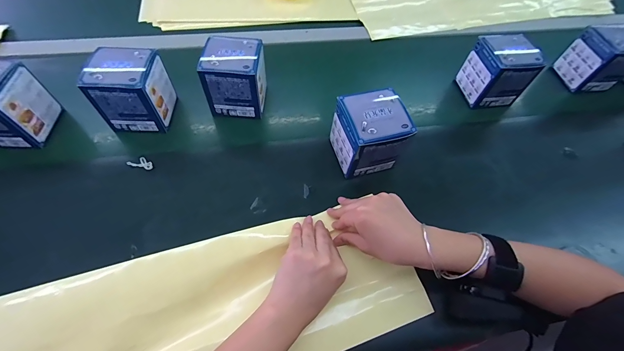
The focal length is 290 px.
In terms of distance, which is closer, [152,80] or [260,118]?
[152,80]

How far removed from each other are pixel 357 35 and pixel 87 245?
59.4cm

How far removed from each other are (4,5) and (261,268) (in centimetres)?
82.8

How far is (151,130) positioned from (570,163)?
670mm

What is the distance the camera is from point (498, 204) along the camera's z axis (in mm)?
438

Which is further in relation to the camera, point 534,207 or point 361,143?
point 534,207

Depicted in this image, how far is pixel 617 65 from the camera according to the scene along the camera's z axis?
20.61 inches

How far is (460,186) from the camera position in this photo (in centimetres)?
45.4

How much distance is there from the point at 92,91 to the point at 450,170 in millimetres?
527

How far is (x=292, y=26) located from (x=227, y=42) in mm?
237

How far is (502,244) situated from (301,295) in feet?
0.736

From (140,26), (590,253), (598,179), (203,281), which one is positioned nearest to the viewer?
(203,281)

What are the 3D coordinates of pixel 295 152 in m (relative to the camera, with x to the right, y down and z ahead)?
(-0.026, -0.036, 0.464)

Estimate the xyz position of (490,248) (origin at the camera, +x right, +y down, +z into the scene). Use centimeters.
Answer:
(19.2, 7.8, 31.5)

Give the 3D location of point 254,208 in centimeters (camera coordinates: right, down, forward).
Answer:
(-7.9, 4.6, 40.2)

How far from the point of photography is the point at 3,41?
1.769 feet

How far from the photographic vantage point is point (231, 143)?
1.528 feet

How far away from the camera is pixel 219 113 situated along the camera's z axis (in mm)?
474

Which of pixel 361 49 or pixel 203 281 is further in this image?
pixel 361 49

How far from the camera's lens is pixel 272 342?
10.82 inches

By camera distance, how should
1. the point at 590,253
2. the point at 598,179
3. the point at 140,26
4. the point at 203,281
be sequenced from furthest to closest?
1. the point at 140,26
2. the point at 598,179
3. the point at 590,253
4. the point at 203,281

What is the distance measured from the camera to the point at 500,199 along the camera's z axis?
1.442 feet

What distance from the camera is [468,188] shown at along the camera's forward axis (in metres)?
0.451
